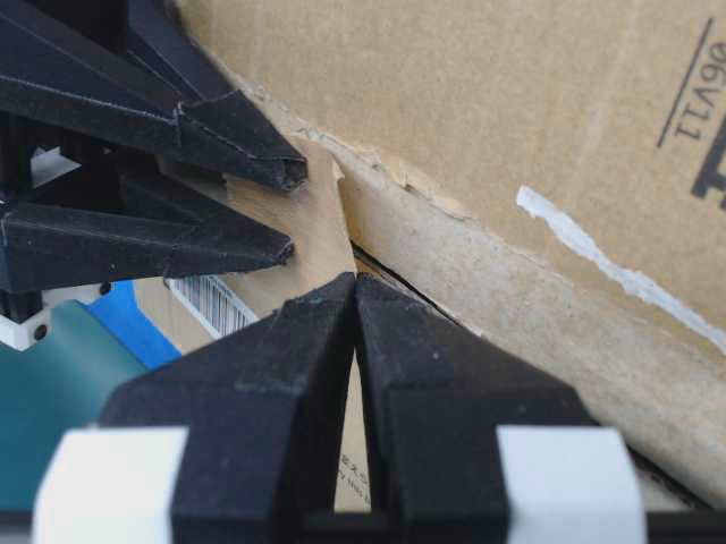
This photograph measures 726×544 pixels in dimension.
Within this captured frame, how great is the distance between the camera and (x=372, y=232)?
164 mm

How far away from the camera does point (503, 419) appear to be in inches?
2.79

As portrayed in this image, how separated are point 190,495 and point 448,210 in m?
0.10

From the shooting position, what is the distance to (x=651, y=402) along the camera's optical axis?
0.12m

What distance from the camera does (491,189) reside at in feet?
0.44

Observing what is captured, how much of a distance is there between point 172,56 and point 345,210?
0.06 meters

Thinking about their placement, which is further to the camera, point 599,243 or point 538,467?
point 599,243

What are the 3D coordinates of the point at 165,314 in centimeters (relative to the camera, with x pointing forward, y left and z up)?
(27.7, 7.1, -1.8)

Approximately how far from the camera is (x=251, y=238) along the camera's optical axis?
0.18 metres

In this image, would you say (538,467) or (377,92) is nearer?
(538,467)

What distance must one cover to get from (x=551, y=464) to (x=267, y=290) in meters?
0.15

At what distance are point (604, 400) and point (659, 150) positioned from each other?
0.152 ft

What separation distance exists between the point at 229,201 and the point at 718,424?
137 mm

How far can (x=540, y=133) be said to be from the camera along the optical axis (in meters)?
0.12

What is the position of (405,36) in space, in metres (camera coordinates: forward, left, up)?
(0.141, -0.011, 0.045)

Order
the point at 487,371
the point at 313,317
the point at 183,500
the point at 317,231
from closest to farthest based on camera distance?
the point at 183,500
the point at 487,371
the point at 313,317
the point at 317,231

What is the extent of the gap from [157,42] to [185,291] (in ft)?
0.32

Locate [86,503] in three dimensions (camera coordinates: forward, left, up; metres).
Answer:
(0.061, 0.023, -0.020)

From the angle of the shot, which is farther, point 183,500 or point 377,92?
point 377,92

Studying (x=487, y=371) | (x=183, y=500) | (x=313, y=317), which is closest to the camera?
(x=183, y=500)

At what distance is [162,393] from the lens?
7.3 cm

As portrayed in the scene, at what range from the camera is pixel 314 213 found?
17.7 centimetres

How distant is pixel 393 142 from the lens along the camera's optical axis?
0.15m
